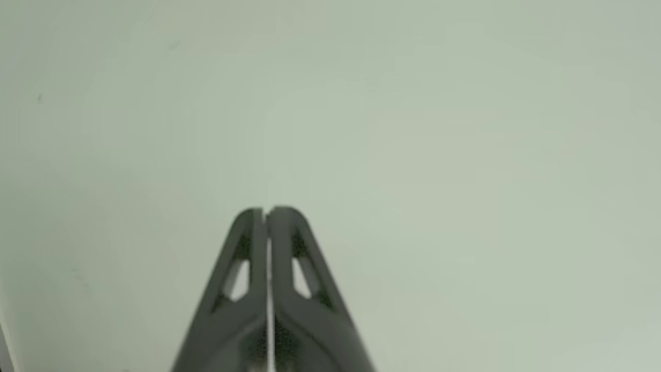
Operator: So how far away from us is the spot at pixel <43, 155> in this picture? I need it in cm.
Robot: I'd estimate 69.8 cm.
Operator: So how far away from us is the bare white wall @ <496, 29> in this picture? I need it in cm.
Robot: I'd estimate 66.9 cm.
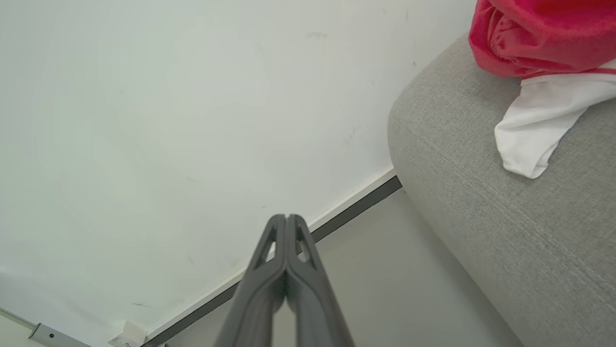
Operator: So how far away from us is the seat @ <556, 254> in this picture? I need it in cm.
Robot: I'd estimate 19.2 cm.
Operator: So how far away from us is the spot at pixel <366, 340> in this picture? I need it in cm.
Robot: I'd estimate 55.9 cm.
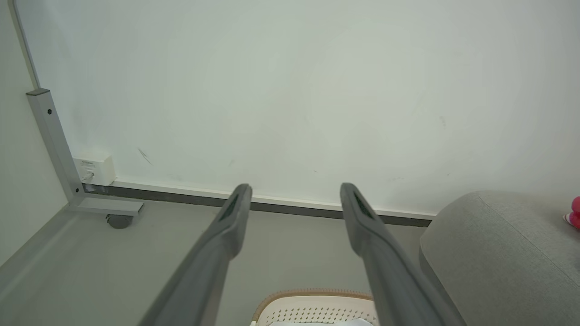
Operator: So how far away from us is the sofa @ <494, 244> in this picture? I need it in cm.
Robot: I'd estimate 45.0 cm.
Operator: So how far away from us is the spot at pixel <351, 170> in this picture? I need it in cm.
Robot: I'd estimate 74.9 cm.
